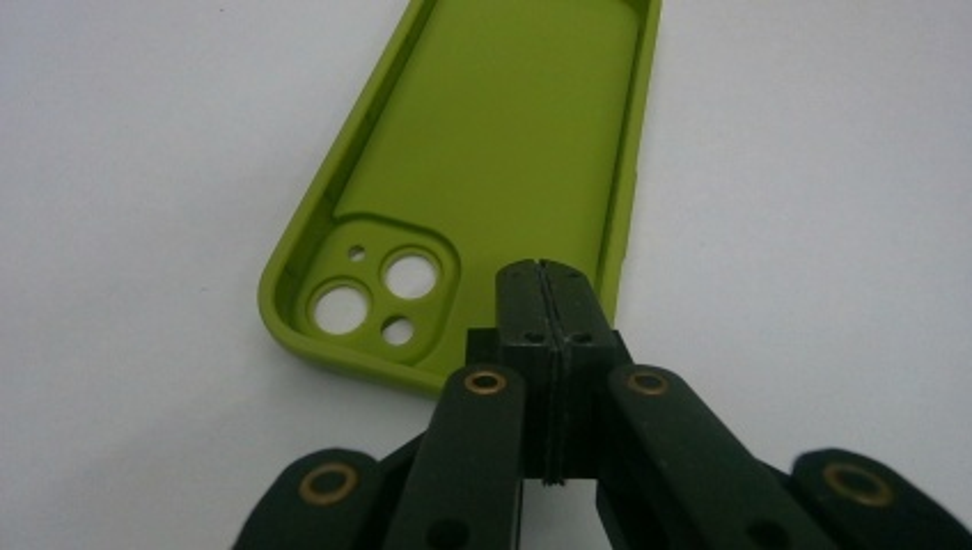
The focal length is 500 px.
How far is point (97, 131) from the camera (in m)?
0.134
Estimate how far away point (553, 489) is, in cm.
10.0
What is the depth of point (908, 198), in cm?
14.7
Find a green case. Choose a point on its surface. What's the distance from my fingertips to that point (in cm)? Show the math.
Where the fingertips would meet: pixel (529, 307), depth ~ 11.4 cm
Green case: pixel (473, 179), depth ~ 13.4 cm
Ahead = object depth - fingertip depth = 13.4 - 11.4 = 2.0 cm
Right of the fingertips ~ -1.3 cm
Down from the fingertips ~ -3.3 cm
Distance = sqrt(ahead**2 + right**2 + down**2) = sqrt(2.0**2 + (-1.3)**2 + (-3.3)**2) = 4.1 cm
